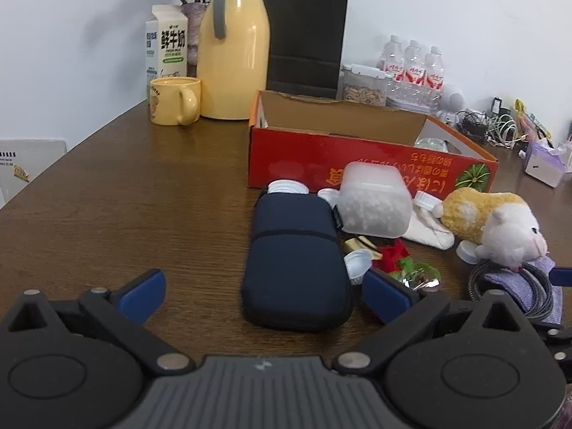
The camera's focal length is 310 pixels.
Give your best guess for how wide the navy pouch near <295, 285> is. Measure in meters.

0.067 meters

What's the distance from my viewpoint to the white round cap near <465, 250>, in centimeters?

25.0 centimeters

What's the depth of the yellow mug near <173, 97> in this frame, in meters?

0.498 meters

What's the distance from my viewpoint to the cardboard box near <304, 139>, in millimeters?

308 millimeters

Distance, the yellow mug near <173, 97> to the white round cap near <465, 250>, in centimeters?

48.4 centimeters

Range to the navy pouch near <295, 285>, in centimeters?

18.7 centimeters

